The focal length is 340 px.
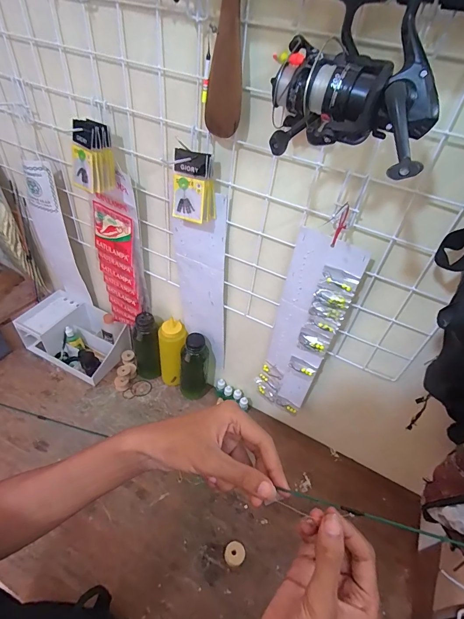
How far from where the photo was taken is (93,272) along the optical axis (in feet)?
2.765

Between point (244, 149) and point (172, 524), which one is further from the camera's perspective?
point (172, 524)

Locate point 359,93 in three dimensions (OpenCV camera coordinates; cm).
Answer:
(9.8, -16.7, 26.0)

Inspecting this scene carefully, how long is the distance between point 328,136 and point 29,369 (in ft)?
2.720

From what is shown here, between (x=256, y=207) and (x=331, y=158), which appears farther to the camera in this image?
(x=256, y=207)

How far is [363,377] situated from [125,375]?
526 millimetres

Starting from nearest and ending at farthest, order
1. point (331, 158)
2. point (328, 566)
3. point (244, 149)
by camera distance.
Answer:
point (328, 566), point (331, 158), point (244, 149)

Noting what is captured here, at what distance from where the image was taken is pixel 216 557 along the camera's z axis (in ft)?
1.933

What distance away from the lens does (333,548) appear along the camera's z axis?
0.261 metres

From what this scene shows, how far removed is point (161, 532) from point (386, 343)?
51.1 cm

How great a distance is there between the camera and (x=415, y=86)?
251mm

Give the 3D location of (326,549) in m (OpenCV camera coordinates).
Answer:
(0.074, 0.187, 0.261)

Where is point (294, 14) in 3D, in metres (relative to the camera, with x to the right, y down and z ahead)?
(0.063, -0.298, 0.339)

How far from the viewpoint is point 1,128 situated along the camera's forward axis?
25.23 inches

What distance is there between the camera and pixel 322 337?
0.531 metres

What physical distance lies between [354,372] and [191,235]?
0.364 m

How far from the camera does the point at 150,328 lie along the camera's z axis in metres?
0.728

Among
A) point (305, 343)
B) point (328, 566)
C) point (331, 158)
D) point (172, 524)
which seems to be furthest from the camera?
point (172, 524)

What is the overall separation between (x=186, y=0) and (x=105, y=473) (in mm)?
504

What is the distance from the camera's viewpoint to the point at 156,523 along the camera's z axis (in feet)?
2.016

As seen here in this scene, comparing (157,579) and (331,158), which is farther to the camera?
(157,579)

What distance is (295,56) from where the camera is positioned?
13.01 inches

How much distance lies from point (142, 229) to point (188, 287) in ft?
0.447
